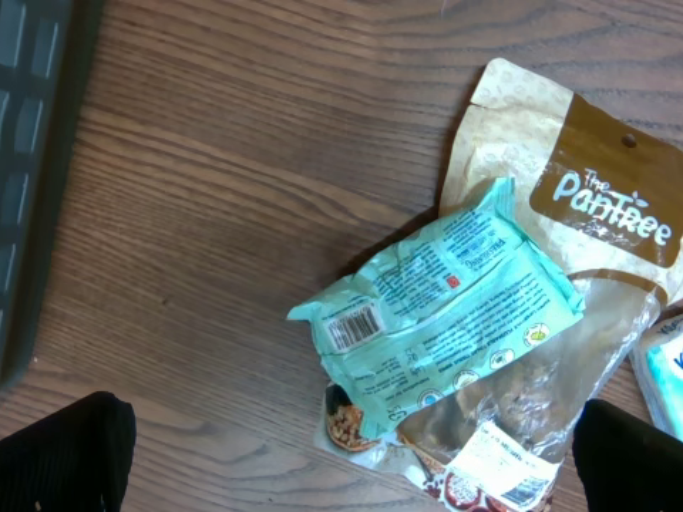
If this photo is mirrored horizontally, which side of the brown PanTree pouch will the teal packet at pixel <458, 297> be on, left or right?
right
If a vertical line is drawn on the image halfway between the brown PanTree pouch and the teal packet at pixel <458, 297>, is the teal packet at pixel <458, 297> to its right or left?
left
